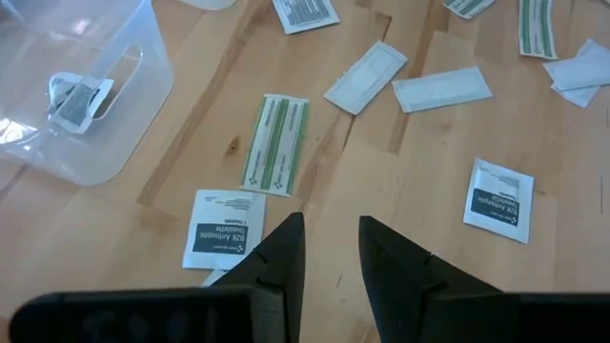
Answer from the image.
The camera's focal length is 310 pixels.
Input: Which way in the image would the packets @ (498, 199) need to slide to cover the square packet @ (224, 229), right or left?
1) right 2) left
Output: 2
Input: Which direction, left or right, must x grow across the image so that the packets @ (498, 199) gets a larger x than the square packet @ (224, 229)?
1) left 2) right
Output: 2
